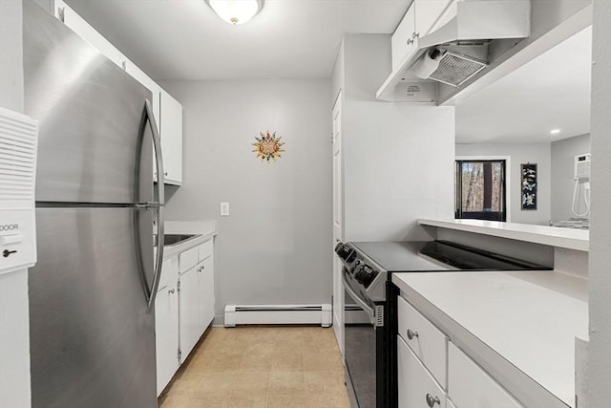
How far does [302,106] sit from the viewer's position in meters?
3.10

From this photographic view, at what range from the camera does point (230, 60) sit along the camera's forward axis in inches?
106

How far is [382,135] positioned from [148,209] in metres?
1.61

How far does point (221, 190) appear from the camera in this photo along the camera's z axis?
3.12 meters

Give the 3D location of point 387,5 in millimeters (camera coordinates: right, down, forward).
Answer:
(492, -1196, 1941)

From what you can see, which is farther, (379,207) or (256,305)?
(256,305)

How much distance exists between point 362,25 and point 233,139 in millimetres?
1545

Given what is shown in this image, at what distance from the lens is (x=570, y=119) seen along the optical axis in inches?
106

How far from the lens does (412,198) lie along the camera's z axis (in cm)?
227

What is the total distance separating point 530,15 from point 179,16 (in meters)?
1.88

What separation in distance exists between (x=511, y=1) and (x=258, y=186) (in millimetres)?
2340

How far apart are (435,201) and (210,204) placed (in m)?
2.02

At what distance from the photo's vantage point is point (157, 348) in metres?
1.81

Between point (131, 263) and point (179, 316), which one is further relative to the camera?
point (179, 316)

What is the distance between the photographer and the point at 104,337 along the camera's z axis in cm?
99

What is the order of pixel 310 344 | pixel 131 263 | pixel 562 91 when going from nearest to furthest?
pixel 131 263
pixel 562 91
pixel 310 344

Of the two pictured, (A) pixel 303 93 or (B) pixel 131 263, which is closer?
(B) pixel 131 263

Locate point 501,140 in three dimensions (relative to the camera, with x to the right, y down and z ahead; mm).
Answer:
(2264, -727, 3721)

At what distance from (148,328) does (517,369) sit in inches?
49.4

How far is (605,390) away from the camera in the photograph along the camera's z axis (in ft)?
1.05

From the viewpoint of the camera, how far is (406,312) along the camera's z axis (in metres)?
1.17

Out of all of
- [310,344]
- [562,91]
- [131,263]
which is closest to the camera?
[131,263]

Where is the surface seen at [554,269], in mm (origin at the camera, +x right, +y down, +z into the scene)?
(1002, 265, 1299)
